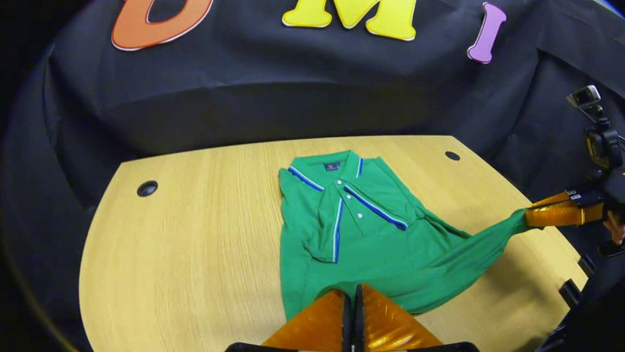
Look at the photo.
[request] Give me the range from the camera to the surface at <418, 187>.
[reply] 45.9 centimeters
[request] For this photo, is the surface at <381, 113> or the surface at <498, 239> closer to the camera?
[reply] the surface at <498, 239>
[request] What's the spatial distance between the surface at <271, 73> and the surface at <214, 262>?
[reply] 44.8 centimeters
